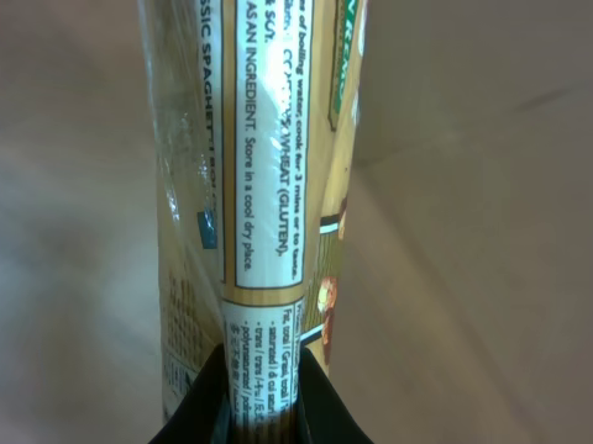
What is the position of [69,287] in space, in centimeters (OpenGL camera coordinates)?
(-16.5, -4.8, -28.0)

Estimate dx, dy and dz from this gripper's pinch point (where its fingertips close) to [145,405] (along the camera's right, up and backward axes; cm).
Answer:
(-10.9, -10.5, -20.3)

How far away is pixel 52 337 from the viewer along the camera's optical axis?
27.0 cm

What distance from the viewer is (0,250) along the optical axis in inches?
10.21

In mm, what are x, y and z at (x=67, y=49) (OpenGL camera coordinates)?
(-180, 136, -301)

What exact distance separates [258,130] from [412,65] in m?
0.315

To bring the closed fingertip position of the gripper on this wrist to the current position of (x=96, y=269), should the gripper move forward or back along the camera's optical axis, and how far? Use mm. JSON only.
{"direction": "forward", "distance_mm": 197}

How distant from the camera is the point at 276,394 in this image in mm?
69

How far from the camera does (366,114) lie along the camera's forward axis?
0.393 m

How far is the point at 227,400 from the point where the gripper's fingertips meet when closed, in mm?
27

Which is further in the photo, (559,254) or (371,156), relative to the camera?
(371,156)

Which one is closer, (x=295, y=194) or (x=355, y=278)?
(x=295, y=194)

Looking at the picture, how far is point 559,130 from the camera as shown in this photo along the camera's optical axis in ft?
0.982

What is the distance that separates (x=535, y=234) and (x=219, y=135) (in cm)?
37.9

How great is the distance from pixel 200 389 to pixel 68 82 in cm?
31.3

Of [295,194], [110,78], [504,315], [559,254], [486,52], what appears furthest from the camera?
[504,315]

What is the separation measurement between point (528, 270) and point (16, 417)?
438 millimetres

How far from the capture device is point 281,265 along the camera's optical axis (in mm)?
63

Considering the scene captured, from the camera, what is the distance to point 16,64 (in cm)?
28.0

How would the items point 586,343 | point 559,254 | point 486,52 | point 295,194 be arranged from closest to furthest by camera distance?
1. point 295,194
2. point 486,52
3. point 559,254
4. point 586,343

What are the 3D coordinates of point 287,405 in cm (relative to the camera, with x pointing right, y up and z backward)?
(-0.2, -3.2, -7.0)

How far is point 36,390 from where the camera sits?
0.260 meters

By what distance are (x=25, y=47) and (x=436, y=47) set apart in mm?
312

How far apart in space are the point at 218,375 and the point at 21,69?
12.40 inches

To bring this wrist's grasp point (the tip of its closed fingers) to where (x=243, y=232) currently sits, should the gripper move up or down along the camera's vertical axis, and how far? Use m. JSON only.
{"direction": "up", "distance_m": 0.033}

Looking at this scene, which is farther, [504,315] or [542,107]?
[504,315]

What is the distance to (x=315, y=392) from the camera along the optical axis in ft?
0.228
